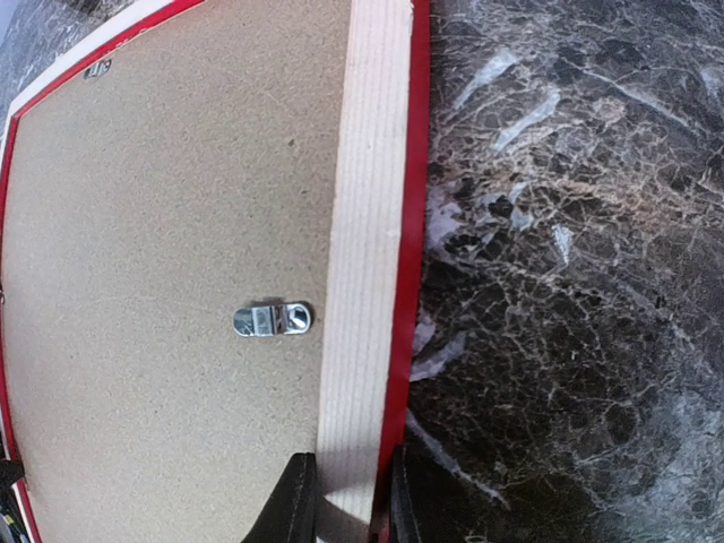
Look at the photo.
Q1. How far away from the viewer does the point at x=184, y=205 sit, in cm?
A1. roughly 12.0 centimeters

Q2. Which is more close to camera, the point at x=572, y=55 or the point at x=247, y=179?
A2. the point at x=572, y=55

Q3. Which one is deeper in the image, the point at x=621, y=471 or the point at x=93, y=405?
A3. the point at x=93, y=405

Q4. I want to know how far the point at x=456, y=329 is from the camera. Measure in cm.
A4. roughly 9.3 centimeters

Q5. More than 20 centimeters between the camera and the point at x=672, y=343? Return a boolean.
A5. false

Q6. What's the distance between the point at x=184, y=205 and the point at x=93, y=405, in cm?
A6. roughly 11.1 centimeters

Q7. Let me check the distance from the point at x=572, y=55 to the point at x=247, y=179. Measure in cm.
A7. roughly 9.8 centimeters

